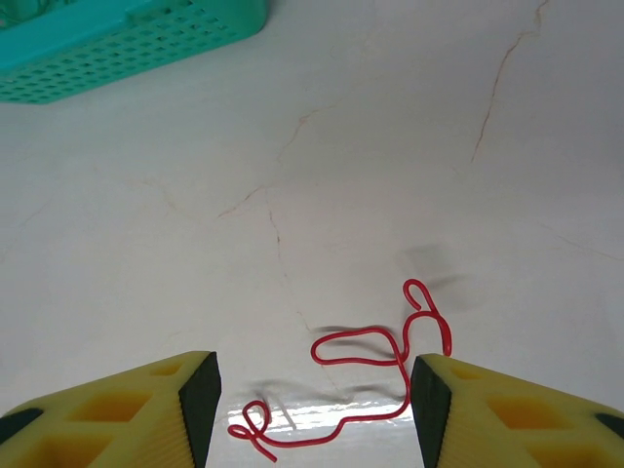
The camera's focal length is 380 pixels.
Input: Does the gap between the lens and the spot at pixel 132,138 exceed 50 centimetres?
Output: Nope
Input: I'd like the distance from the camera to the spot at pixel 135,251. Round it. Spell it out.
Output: Twenty-seven centimetres
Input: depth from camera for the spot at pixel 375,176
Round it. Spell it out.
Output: Twenty-three centimetres
